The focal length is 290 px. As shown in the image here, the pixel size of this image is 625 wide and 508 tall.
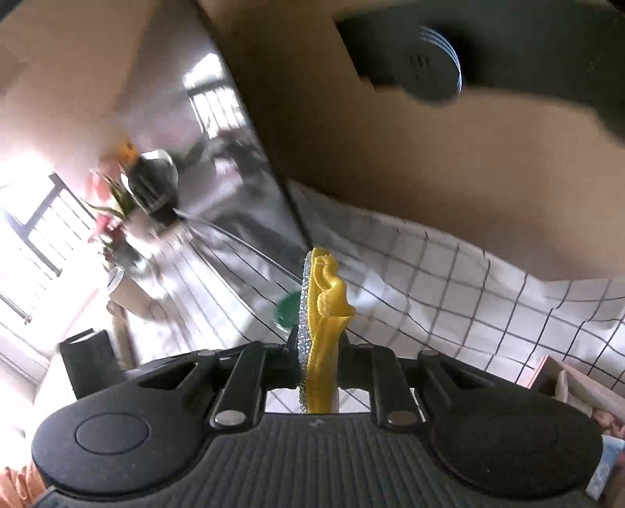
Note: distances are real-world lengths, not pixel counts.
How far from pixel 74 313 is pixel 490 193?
1.342 m

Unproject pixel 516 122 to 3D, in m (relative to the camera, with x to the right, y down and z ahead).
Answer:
(0.162, -0.115, 0.175)

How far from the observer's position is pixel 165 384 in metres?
0.068

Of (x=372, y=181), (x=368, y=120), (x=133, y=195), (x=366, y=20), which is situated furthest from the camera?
(x=133, y=195)

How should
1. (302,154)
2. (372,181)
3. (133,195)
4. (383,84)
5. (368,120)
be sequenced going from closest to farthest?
(383,84) → (368,120) → (372,181) → (302,154) → (133,195)

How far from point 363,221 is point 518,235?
22.8cm

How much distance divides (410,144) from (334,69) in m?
0.119

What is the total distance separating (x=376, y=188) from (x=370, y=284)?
6.02 inches

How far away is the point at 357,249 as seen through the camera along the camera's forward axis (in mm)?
450

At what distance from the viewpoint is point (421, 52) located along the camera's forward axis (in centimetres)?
16.8

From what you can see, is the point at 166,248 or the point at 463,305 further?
the point at 166,248

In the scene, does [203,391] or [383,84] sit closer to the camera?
[203,391]

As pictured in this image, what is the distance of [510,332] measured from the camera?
11.92 inches

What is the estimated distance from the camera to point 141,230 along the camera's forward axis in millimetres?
934

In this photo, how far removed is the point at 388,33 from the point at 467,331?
1.142 feet

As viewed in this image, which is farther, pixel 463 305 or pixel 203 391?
pixel 463 305

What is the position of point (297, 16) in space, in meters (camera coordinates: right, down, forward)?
(-0.021, -0.271, 0.234)

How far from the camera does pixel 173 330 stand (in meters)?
0.626

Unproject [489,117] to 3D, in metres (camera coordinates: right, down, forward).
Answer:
(0.145, -0.124, 0.192)

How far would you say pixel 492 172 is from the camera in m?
0.231

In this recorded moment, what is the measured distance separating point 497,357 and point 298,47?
0.458m

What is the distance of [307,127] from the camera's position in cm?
37.7

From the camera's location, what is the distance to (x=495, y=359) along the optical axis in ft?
1.040
